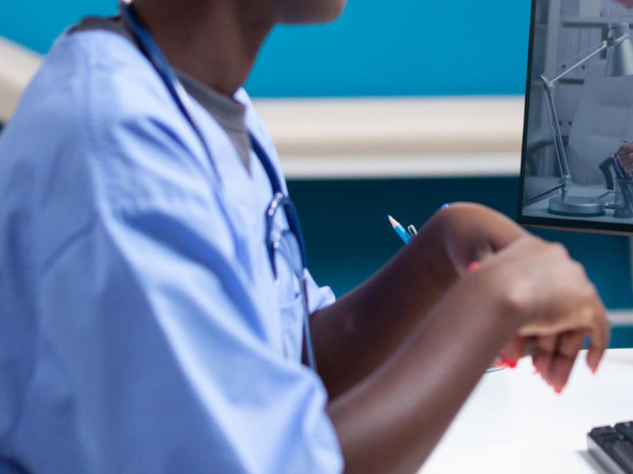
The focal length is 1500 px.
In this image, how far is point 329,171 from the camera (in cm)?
275

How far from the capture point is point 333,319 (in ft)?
4.20

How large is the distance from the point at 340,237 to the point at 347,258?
2.0 inches

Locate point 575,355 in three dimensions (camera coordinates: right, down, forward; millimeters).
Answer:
(186, 86, 1074)

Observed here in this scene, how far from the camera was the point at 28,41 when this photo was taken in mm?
3225

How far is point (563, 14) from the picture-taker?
53.9 inches

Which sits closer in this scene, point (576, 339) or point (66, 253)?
point (66, 253)

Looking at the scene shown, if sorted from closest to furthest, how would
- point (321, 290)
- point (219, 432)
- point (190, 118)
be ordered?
1. point (219, 432)
2. point (190, 118)
3. point (321, 290)

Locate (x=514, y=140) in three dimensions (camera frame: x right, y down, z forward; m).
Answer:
(0.37, -0.18, 2.75)

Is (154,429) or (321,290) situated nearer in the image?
(154,429)

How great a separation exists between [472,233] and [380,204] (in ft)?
6.84

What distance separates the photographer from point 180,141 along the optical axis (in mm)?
925

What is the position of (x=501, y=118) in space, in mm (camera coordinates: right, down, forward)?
(350, -224, 2818)

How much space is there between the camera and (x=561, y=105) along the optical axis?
4.49ft

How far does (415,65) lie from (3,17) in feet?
2.86

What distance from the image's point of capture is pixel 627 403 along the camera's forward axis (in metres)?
1.27

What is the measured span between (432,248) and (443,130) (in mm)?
1556

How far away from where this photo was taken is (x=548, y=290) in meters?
0.97

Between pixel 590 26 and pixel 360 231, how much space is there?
1945 millimetres

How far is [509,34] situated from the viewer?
323 cm

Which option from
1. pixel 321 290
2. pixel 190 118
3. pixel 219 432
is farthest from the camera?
pixel 321 290

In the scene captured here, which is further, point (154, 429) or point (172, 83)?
point (172, 83)

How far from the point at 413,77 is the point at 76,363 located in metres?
2.45
